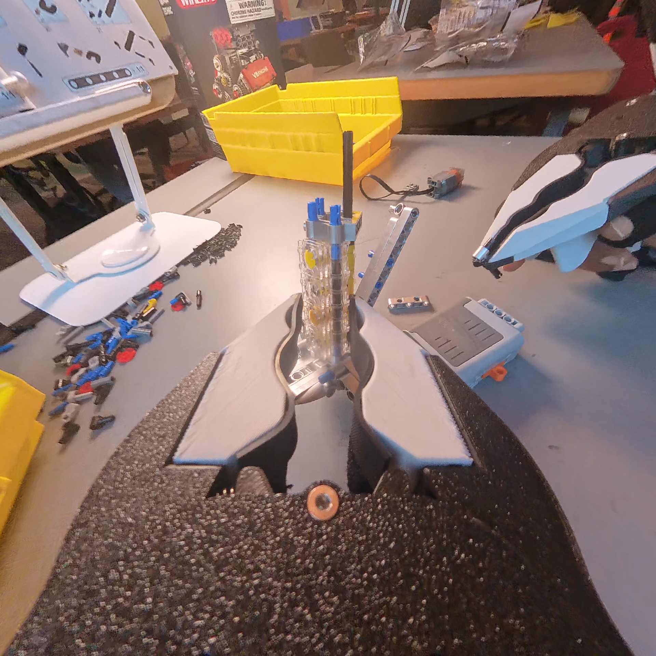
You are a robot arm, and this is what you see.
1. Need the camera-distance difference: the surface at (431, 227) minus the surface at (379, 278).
Around 6.7 inches.
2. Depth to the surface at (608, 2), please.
Around 91.4 inches.
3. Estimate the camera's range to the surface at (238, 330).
Around 10.6 inches.
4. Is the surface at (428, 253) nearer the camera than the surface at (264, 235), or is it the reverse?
The surface at (428, 253).
